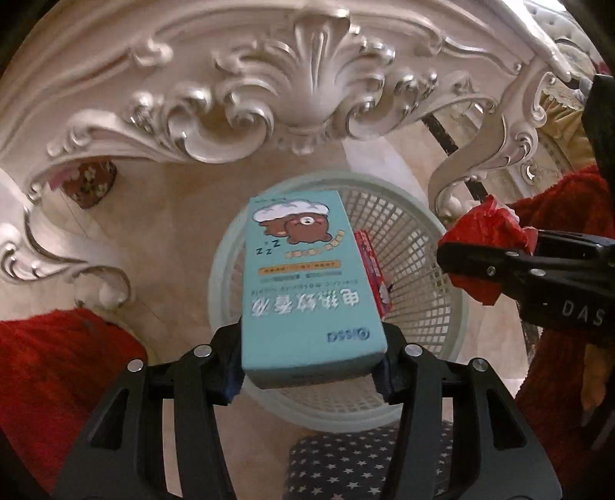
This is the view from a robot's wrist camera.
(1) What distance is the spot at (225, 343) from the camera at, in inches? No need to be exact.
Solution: 3
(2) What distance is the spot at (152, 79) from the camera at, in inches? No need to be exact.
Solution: 4
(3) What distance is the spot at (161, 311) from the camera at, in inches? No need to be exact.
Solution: 15
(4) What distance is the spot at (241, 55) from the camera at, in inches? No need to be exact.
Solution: 4
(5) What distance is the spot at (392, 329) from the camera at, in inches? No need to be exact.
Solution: 3
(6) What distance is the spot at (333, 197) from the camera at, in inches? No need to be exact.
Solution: 5
